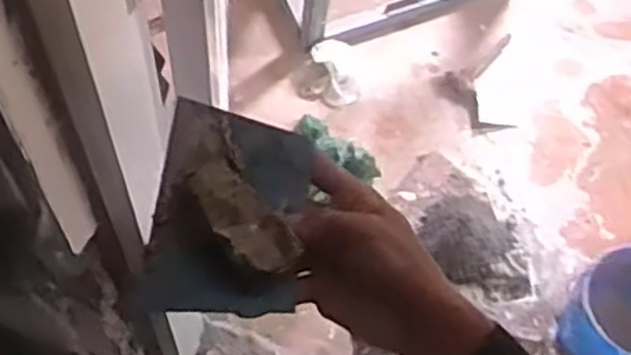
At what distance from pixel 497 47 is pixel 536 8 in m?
0.188

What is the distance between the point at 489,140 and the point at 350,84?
40.4 cm

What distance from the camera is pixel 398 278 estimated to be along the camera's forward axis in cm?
49.5

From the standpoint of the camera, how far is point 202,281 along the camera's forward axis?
1.602 feet

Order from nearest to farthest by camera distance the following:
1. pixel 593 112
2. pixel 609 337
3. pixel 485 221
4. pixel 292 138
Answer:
pixel 292 138
pixel 609 337
pixel 485 221
pixel 593 112

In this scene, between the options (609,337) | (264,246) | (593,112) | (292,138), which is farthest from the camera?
(593,112)

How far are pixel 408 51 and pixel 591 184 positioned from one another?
0.609m

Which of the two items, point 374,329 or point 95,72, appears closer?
point 374,329

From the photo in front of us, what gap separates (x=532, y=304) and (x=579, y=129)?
555 mm

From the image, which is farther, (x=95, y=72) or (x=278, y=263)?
(x=95, y=72)

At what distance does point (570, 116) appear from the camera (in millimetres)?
2231

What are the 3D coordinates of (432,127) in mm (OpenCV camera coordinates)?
(305, -130, 2055)

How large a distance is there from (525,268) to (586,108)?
56.0cm

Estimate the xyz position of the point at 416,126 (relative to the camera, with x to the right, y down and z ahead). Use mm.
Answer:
(263, -134, 2060)

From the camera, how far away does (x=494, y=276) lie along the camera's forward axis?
6.307 ft

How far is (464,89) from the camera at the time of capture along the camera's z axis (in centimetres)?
212.0

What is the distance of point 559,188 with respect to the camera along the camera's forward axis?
2.098 m

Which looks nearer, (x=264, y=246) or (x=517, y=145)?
(x=264, y=246)

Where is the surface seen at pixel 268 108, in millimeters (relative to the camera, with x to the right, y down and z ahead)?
(-124, -183, 2073)

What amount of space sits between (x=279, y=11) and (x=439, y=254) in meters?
0.778

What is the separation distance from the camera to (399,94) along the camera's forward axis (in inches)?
84.27

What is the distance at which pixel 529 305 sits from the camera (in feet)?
6.396

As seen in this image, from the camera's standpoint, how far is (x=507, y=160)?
2.111 m
